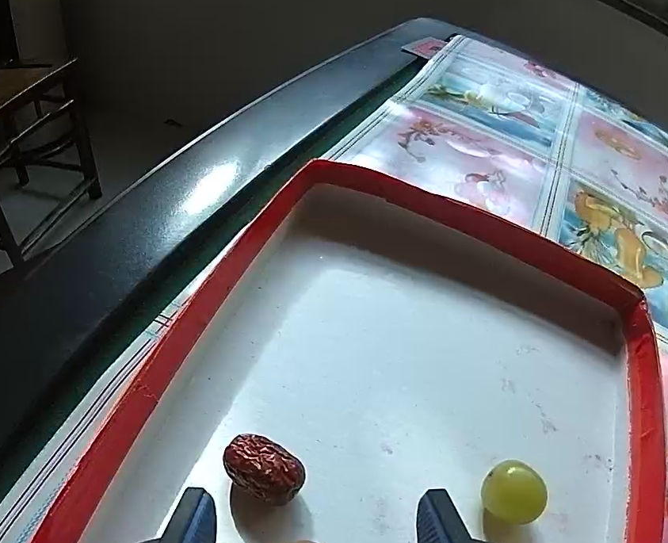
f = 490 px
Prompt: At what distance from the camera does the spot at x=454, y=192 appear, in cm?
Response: 31.6 cm

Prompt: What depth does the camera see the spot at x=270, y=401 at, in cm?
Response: 18.8 cm

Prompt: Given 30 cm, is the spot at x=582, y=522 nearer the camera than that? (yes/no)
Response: yes

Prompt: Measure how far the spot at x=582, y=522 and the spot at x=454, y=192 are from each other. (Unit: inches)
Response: 8.5 in

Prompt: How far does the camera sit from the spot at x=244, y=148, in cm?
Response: 31.0 cm

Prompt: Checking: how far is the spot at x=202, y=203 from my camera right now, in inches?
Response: 10.4 in

